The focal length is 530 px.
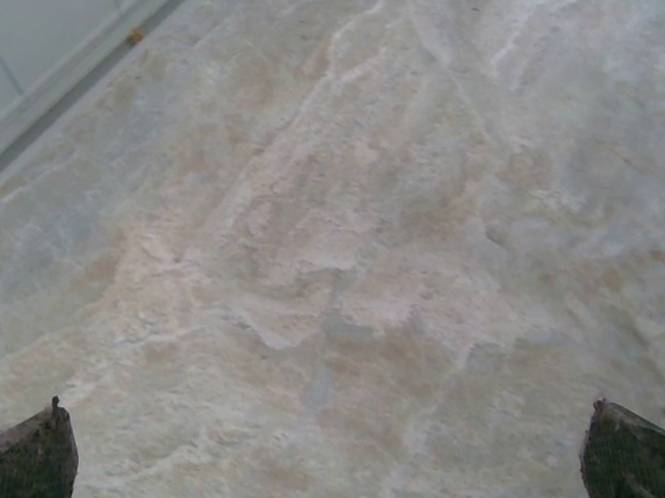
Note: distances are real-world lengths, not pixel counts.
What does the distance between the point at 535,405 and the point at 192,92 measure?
0.768ft

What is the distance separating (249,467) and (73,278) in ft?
0.378

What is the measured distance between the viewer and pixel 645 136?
320 mm

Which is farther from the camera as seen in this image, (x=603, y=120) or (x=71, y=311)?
(x=603, y=120)

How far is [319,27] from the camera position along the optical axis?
31.0 cm

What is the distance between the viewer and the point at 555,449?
246mm

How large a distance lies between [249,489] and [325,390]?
0.171ft

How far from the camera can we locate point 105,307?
237 millimetres

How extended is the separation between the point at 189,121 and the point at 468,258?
16.1 centimetres

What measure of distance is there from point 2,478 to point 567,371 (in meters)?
0.249

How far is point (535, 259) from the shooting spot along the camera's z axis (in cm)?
27.9

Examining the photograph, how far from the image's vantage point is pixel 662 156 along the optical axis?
31.7cm

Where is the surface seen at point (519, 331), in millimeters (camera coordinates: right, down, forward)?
(92, 41, 264)

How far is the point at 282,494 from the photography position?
0.728 feet

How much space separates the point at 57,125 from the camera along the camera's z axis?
0.268 meters

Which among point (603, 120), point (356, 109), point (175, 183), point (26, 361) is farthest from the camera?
point (603, 120)

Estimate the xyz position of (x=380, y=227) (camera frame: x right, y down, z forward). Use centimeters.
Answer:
(2.4, -1.1, 27.2)

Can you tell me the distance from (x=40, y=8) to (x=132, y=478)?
0.807ft

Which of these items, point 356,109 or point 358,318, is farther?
point 356,109

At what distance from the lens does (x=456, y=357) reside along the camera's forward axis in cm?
25.5

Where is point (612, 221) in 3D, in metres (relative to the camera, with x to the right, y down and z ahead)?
(0.155, -0.015, 0.295)

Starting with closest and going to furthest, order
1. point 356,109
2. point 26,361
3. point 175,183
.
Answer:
1. point 26,361
2. point 175,183
3. point 356,109

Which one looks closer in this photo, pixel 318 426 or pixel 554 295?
pixel 318 426
